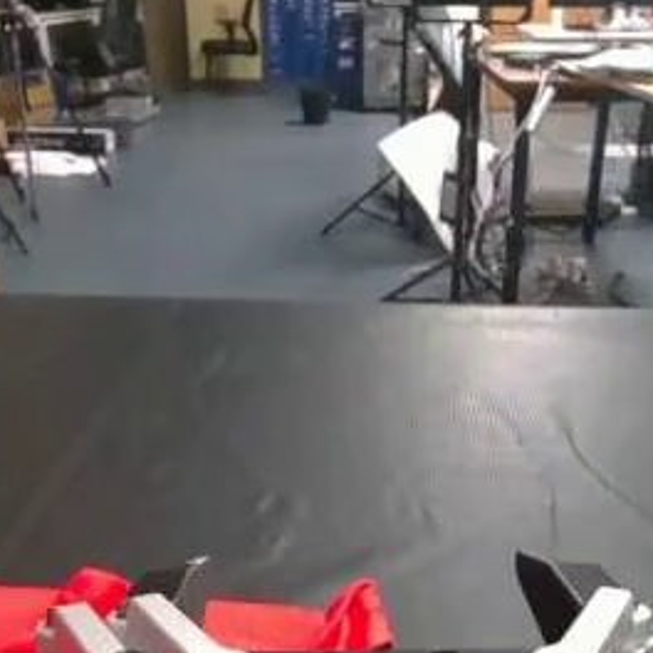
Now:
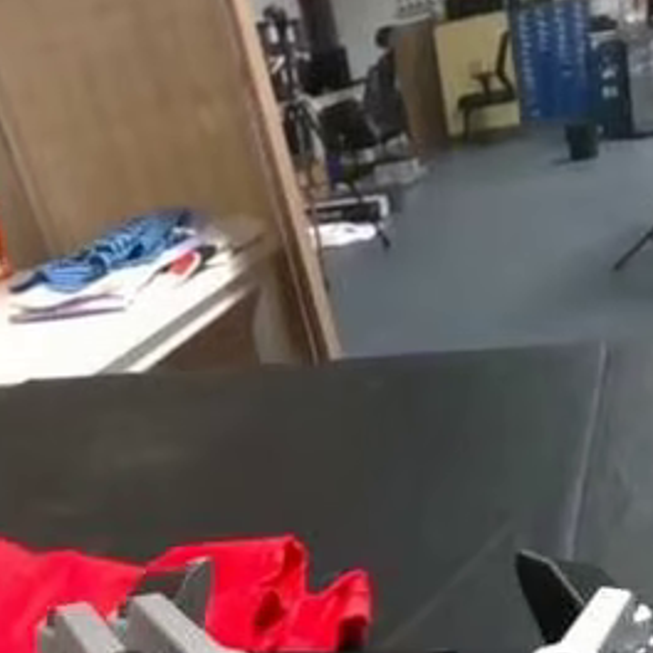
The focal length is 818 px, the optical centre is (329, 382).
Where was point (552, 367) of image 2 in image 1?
[117, 318]
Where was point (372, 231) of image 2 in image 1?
[92, 165]
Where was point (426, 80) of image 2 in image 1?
[171, 17]
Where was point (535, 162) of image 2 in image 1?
[269, 119]
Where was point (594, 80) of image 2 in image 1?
[333, 48]
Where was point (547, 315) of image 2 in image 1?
[252, 271]
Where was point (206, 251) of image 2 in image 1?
out of view
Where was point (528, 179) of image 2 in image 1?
[258, 135]
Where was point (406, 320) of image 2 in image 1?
[113, 262]
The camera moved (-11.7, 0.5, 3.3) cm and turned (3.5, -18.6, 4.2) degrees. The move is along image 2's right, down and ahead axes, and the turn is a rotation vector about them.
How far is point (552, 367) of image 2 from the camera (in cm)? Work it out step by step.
In image 1: (117, 318)
Lens distortion: small
Corrected for the turn = (117, 318) rotated by (-3.5, 18.6, -4.2) degrees = (385, 375)
Shift in x = 385 - 552 = -167 px
Pixels from centre = 385 - 329 = 56 px
Depth = (focal length × move right - pixels from centre × move ahead) / shift = (818 × (-11.7) - 56 × 3.3) / (-167) = (-9570.6 - 184.8) / (-167) = -9755.4 / (-167) = 58.4 cm
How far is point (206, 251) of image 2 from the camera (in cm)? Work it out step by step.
In image 1: out of view, so can't triangulate
Estimated depth ≈ 117.5 cm
